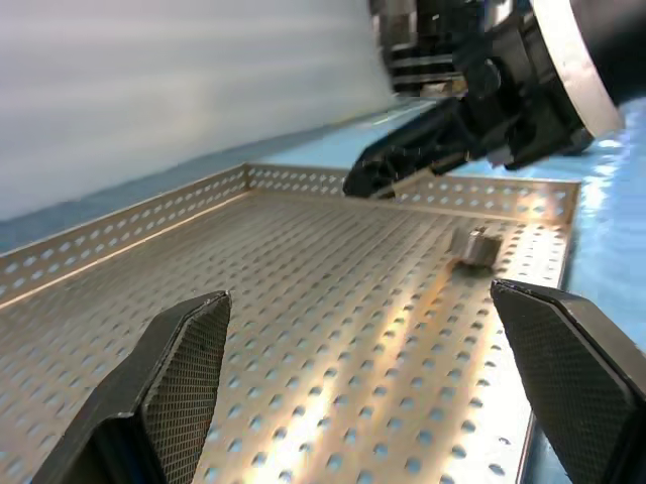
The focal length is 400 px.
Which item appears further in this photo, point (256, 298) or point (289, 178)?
point (289, 178)

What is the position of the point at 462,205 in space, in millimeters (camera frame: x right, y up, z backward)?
(139, 38, -394)

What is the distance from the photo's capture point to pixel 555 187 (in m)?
0.334

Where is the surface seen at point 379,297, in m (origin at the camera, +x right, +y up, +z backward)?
(0.039, -0.038, -0.277)

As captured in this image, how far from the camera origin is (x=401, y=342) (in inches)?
9.29

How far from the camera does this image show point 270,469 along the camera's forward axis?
6.84 inches

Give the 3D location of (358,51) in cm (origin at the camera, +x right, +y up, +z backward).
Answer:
(9.3, 50.6, -104.0)

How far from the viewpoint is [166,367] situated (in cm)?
6.8

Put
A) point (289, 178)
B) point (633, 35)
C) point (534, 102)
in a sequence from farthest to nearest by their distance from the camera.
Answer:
1. point (289, 178)
2. point (534, 102)
3. point (633, 35)

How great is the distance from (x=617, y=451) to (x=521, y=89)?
15.6 centimetres

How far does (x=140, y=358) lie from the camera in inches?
2.75

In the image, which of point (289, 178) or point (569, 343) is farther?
point (289, 178)

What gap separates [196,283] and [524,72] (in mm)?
267

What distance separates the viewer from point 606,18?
147 millimetres

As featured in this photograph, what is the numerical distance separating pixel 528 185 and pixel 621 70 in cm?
20.5

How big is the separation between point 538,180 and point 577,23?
212mm

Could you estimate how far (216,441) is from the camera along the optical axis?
7.42 inches

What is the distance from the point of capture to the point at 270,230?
15.92 inches

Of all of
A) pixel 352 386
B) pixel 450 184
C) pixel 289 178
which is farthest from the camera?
pixel 289 178

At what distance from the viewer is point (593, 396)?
6.6 centimetres

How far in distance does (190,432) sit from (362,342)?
17.3 cm

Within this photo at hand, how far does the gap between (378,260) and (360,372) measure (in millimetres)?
124

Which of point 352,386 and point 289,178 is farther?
point 289,178
